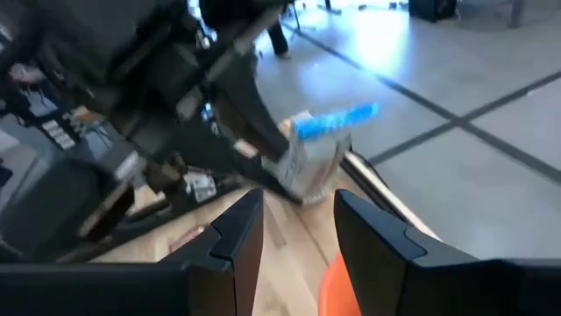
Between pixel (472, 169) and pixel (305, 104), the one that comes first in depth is pixel (472, 169).
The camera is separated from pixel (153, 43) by 0.13 m.
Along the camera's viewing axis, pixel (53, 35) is 0.13 m out.
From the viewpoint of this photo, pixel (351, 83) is 2.57 m away.
